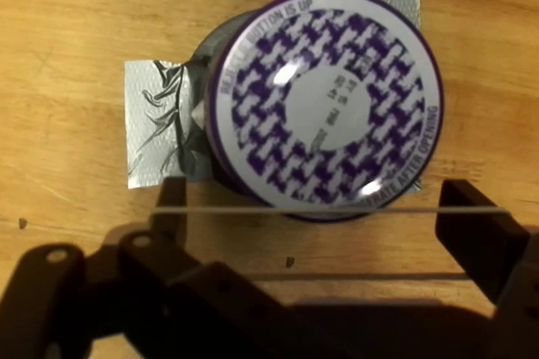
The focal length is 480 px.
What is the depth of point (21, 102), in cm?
26.6
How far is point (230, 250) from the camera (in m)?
0.28
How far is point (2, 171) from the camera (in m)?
0.27
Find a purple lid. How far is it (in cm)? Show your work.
Location: (324, 97)
Edge pixels: (216, 61), (436, 143)
Apparent size = √((436 − 216)² + (143 − 61)²) = 235 px
Physical size ≈ 6.6 cm
Depth = focal length × physical size / apparent size = 480 × 6.6 / 235 = 13.5 cm
